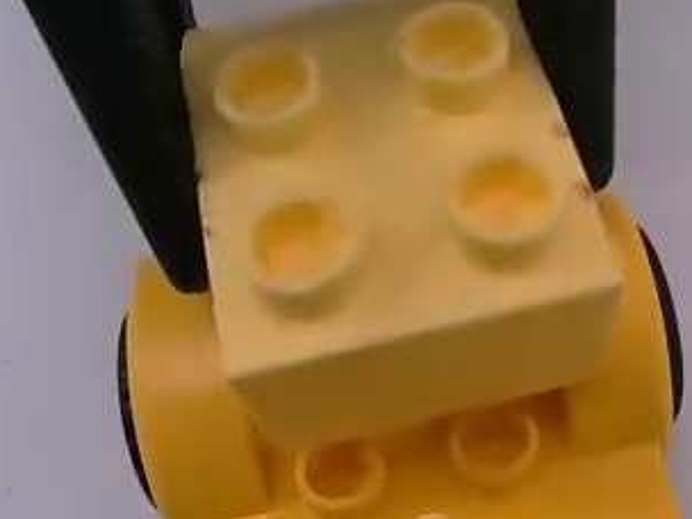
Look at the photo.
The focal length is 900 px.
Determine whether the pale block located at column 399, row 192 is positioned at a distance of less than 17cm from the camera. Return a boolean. true
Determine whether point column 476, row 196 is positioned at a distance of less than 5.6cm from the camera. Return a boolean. false
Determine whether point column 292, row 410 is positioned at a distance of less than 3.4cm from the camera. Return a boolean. false
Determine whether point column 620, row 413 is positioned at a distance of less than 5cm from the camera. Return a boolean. false
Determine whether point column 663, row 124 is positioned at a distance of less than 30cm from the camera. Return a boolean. true
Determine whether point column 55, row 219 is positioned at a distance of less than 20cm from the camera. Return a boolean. true
